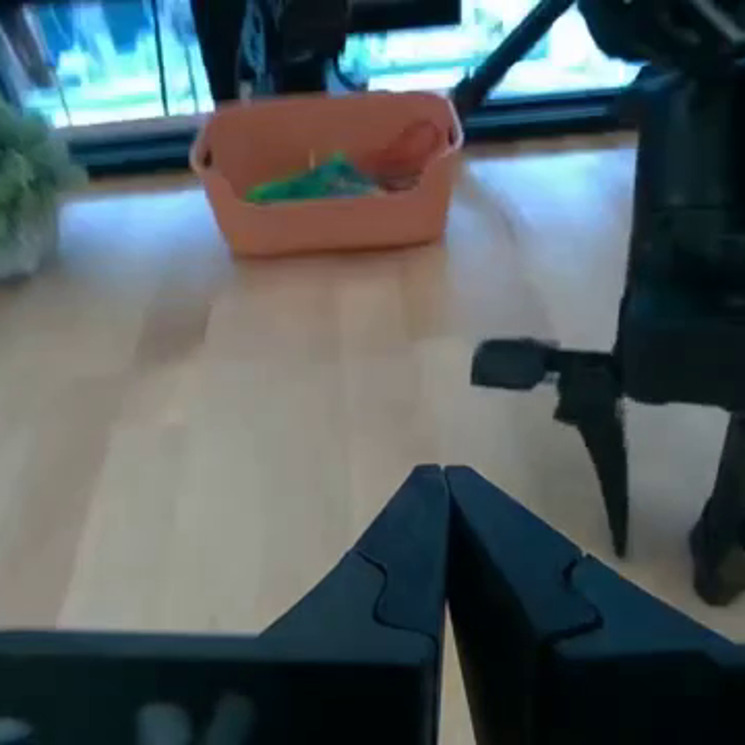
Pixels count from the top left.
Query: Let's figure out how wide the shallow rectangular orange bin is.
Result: Around 0.185 m.
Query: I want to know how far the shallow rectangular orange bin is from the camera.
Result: Around 0.591 m.
